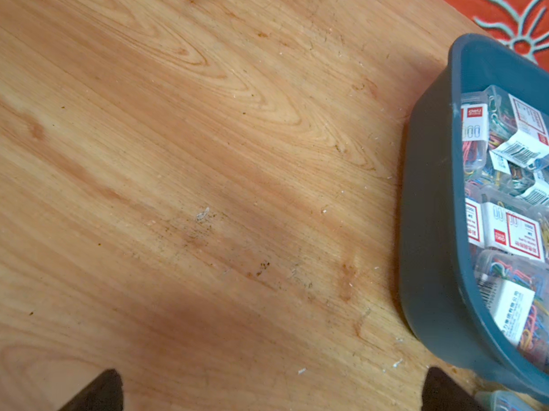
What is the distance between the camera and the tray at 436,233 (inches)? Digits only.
7.1
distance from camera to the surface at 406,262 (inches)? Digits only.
8.0
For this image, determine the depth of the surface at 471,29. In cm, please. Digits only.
41.8
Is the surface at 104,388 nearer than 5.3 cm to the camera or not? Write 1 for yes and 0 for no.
0
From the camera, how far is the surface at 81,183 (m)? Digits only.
0.174
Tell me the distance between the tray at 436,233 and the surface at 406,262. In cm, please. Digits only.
3.1
